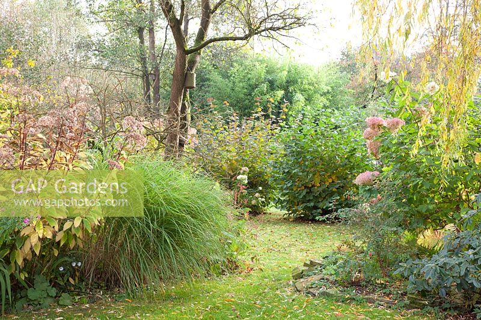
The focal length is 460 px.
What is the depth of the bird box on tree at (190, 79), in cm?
715.8
